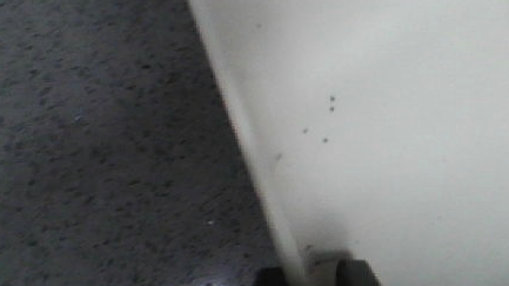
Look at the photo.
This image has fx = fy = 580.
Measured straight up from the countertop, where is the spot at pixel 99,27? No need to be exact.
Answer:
0 mm
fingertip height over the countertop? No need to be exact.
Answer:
137 mm
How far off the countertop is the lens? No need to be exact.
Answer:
256 mm
